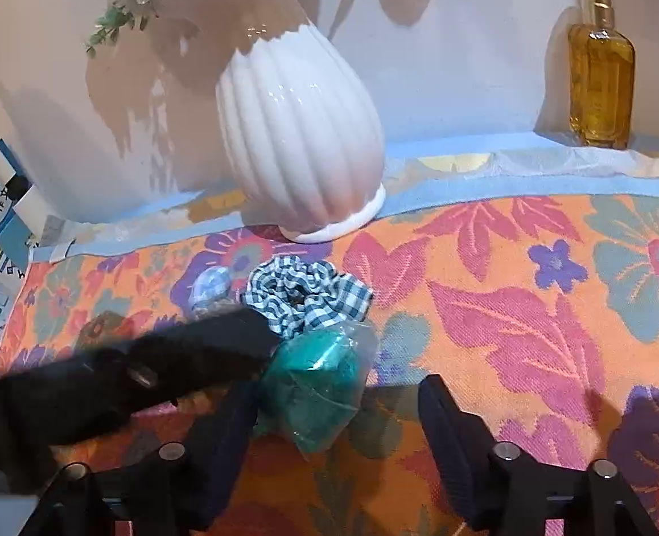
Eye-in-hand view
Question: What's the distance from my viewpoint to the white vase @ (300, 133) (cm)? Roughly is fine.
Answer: 16 cm

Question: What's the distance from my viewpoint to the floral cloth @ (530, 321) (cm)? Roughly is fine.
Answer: 13 cm

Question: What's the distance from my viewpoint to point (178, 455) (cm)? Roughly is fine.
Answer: 7 cm

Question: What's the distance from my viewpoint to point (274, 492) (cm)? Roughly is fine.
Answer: 12 cm

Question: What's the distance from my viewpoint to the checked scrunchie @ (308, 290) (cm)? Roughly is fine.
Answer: 14 cm

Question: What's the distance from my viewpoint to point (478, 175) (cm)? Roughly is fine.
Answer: 21 cm

